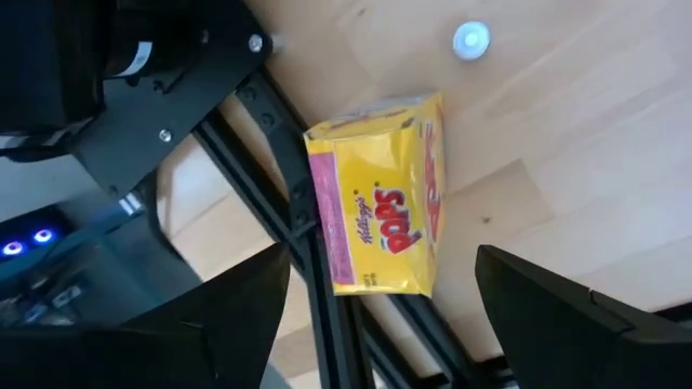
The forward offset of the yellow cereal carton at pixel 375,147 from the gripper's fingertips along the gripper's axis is 2.1 centimetres.
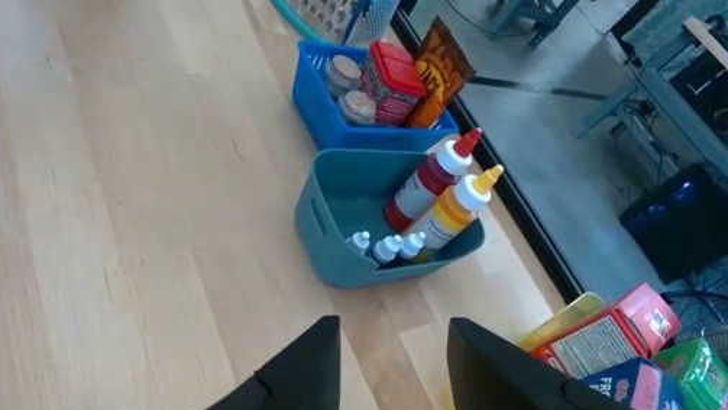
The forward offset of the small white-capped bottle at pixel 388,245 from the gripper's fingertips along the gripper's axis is 25.7 centimetres.
